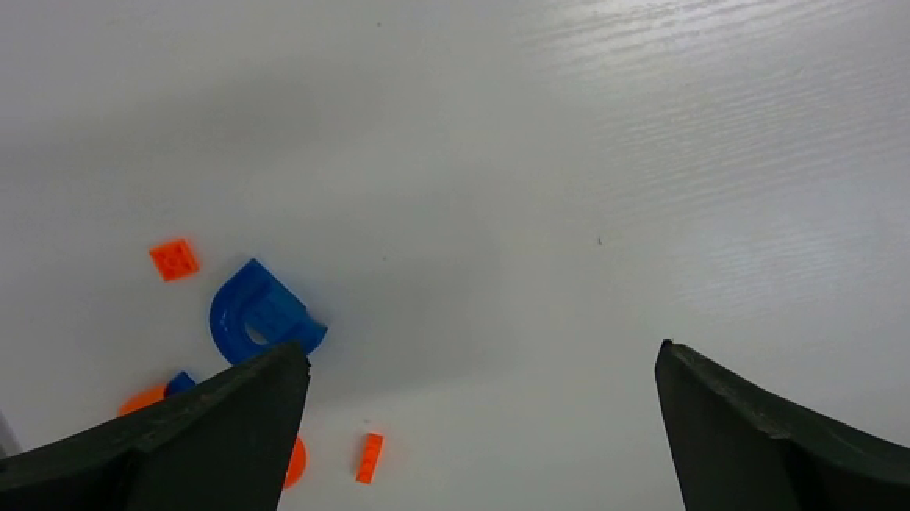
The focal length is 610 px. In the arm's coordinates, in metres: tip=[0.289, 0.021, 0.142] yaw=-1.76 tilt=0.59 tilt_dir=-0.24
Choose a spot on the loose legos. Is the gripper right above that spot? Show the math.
Loose legos: at (258, 324)
Going straight down, the gripper lands at: (480, 238)
Error right in the image ≈ -0.100 m
Error up in the image ≈ -0.035 m
Image right, in the arm's axes = (cos(yaw), sin(yaw)) = (cos(-1.76), sin(-1.76)) = (-0.188, -0.982)
Image up, in the arm's axes = (-sin(yaw), cos(yaw)) = (0.982, -0.188)
Move = error right × image right + error up × image up = -0.100 × (-0.188, -0.982) + (-0.035) × (0.982, -0.188) = (-0.016, 0.105) m
Target = tip + move = (0.289, 0.021) + (-0.016, 0.105) = (0.273, 0.126) m
Distance to move = √((-0.016)² + 0.105²) = 0.106 m
Lined up (within 0.02 m)? 0.106 ≥ 0.02, so no
